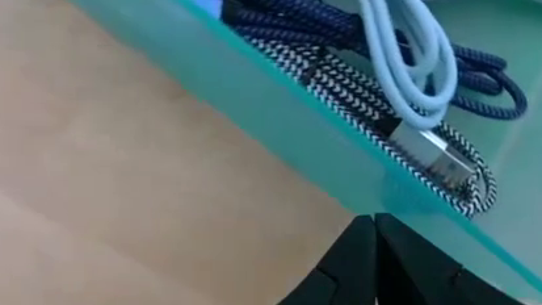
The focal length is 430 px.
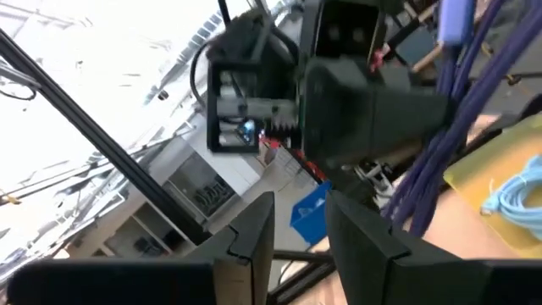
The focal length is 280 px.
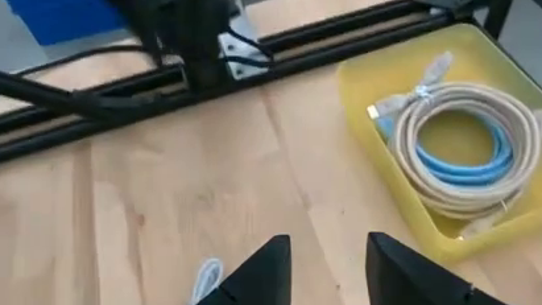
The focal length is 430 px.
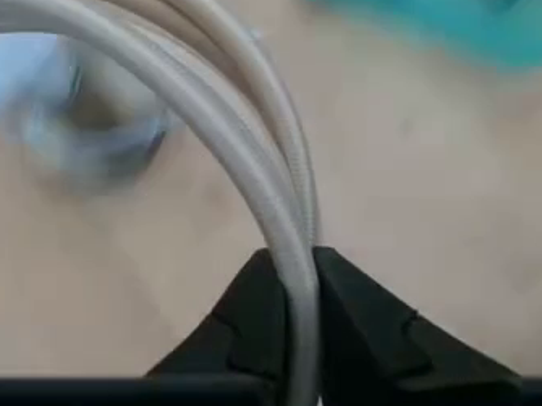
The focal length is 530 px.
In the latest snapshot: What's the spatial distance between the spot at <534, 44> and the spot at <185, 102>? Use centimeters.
About 33.6 centimetres
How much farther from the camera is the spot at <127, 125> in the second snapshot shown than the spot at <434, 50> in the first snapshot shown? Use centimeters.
426.6 centimetres
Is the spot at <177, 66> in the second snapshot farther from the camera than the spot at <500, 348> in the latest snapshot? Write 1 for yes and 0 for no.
1
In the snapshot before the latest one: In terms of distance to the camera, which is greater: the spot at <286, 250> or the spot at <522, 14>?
The spot at <522, 14>
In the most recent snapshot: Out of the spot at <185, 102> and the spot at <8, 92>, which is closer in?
The spot at <185, 102>
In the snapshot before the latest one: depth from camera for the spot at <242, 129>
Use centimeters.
About 55.5 centimetres
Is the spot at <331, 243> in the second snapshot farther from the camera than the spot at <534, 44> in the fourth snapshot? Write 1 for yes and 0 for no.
0
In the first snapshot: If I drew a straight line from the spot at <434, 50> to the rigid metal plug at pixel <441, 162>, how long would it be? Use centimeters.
About 3.8 centimetres
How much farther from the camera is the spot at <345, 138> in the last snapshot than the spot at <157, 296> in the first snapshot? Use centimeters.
21.3 centimetres
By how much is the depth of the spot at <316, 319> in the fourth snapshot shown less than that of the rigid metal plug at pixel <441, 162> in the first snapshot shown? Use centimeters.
5.4 centimetres
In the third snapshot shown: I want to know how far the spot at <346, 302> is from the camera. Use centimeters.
About 40.2 centimetres
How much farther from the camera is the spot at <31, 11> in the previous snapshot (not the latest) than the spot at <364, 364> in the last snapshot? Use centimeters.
194.8 centimetres
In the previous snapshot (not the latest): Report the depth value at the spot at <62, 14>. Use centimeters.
About 204.6 centimetres
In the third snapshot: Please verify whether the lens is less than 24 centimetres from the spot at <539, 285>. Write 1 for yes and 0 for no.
0
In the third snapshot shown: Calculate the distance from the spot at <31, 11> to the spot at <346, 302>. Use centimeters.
About 214.0 centimetres
